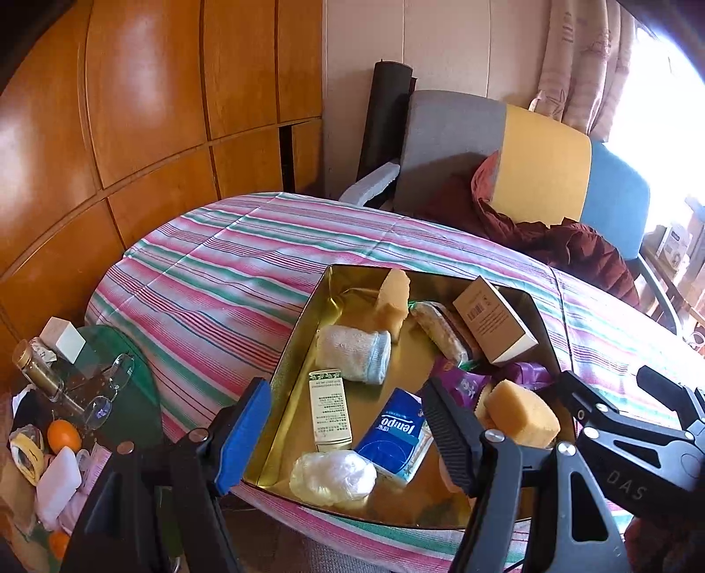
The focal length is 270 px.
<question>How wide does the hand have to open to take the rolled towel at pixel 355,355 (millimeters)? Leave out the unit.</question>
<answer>71</answer>
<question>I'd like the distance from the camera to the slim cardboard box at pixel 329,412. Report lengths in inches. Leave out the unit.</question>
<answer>8.4</answer>
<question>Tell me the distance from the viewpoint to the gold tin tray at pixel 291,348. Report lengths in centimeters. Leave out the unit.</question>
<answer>25.4</answer>
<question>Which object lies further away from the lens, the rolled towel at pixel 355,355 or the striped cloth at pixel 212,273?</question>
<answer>striped cloth</answer>
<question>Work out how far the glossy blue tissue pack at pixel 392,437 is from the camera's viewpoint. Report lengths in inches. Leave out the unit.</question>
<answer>7.9</answer>
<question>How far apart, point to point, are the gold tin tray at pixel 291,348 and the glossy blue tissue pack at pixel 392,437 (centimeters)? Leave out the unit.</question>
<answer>12.4</answer>
